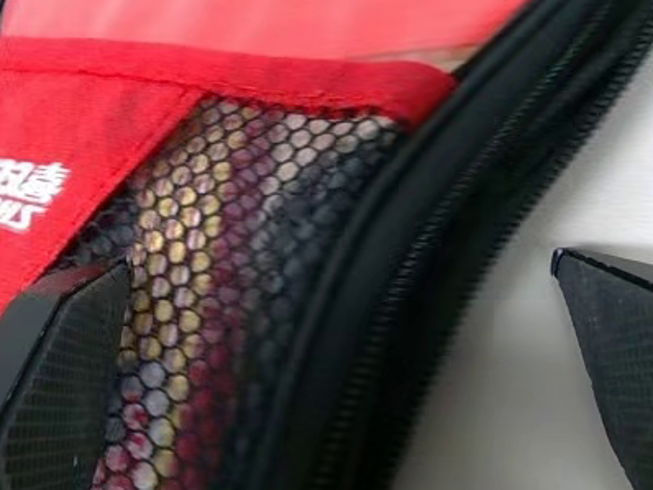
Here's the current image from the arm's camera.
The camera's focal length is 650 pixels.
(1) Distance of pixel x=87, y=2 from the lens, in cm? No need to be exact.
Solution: Pixel x=87, y=2 sits about 15 centimeters away.
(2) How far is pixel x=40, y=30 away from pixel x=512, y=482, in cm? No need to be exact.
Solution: I'd say 14 centimeters.
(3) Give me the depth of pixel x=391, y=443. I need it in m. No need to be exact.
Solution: Depth: 0.10 meters.
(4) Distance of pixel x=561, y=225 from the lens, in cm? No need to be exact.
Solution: Its depth is about 11 centimeters.
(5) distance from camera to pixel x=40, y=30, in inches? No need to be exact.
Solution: 6 inches, roughly.
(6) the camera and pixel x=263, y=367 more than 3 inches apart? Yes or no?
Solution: yes
